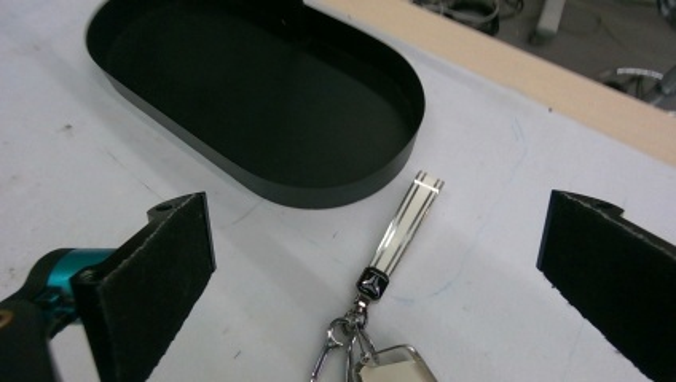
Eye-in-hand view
In this photo, does point column 530, row 322 lie less than 300mm from the point the shot was taken from? Reply YES or NO.
YES
In this photo, does the silver strap at column 405, row 225 lie less than 510mm from the point the shot was taken from? Reply YES or NO.
YES
In this photo, does point column 440, row 43 lie less than 100mm from the point the shot was taken from? Reply YES or NO.
NO
In this photo, does point column 160, row 180 lie less than 200mm from the point the shot was taken from? Reply YES or NO.
NO
In this photo, does point column 72, row 19 lie less than 700mm from the point the shot was taken from? Reply YES or NO.
YES
In this photo, does point column 225, row 319 lie less than 110mm from the point the shot was taken from? Reply YES or NO.
NO
How far back from the lens is point column 247, row 285? (Unit: mm)
approx. 205mm
